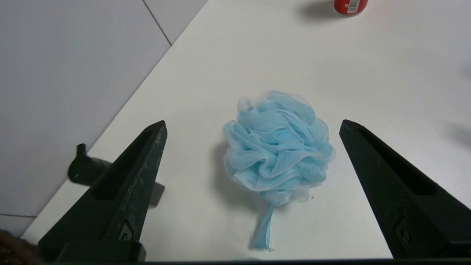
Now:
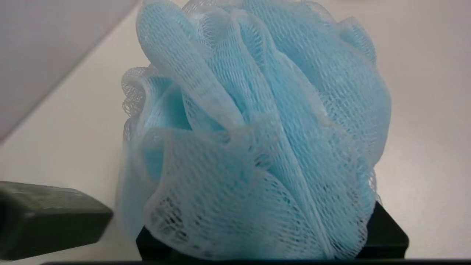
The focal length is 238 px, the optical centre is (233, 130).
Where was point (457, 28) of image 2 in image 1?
[401, 36]
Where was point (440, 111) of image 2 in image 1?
[394, 95]
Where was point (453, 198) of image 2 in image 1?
[408, 155]
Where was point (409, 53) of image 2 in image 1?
[367, 58]
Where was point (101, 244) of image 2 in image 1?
[161, 209]
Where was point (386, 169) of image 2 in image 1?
hidden
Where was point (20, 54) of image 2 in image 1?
[104, 92]
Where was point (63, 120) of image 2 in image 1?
[129, 133]
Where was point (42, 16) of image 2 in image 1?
[116, 67]
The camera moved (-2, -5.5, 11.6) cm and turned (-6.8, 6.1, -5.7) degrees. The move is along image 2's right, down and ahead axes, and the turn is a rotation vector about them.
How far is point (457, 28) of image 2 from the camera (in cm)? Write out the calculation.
Match in image 1: (401, 36)
Lens distortion: small
Without the rotation = (401, 36) rotated by (6.8, -6.1, 5.7) degrees = (382, 26)
Parallax in x = 382 - 457 = -75 px
Pixels from centre = 382 - 233 = 149 px
Depth = (focal length * move right - pixels from centre * move ahead) / parallax = (238 * (-2) - 149 * 11.6) / (-75) = (-476 - 1728.4) / (-75) = -2204.4 / (-75) = 29.4 cm
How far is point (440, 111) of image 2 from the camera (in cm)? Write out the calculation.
Match in image 1: (394, 95)
Lens distortion: small
Without the rotation = (394, 95) rotated by (6.8, -6.1, 5.7) degrees = (366, 83)
Parallax in x = 366 - 440 = -74 px
Pixels from centre = 366 - 233 = 133 px
Depth = (focal length * move right - pixels from centre * move ahead) / parallax = (238 * (-2) - 133 * 11.6) / (-74) = (-476 - 1542.8) / (-74) = -2018.8 / (-74) = 27.3 cm
